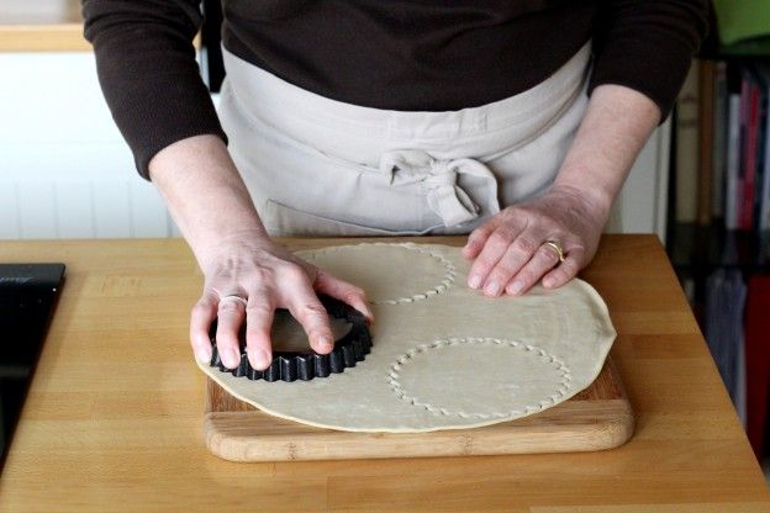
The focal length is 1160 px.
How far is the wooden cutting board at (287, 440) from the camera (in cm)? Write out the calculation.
Edge pixels: (203, 424), (631, 405)
Actual size ≈ 31.5 cm
Size in the image = sqrt((631 - 203)^2 + (424 - 405)^2) = 428 px
Depth = focal length * actual size / size in the image = 1160 * 31.5 / 428 = 85.4 cm
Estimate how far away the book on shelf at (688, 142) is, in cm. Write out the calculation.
Edge pixels: (693, 62), (693, 221)
Actual size ≈ 27.7 cm
Size in the image = 221 - 62 = 159 px
Depth = focal length * actual size / size in the image = 1160 * 27.7 / 159 = 202.1 cm
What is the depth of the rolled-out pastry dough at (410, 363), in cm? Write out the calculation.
Edge pixels: (200, 366), (602, 366)
Actual size ≈ 32.9 cm
Size in the image = 602 - 200 = 402 px
Depth = focal length * actual size / size in the image = 1160 * 32.9 / 402 = 94.9 cm
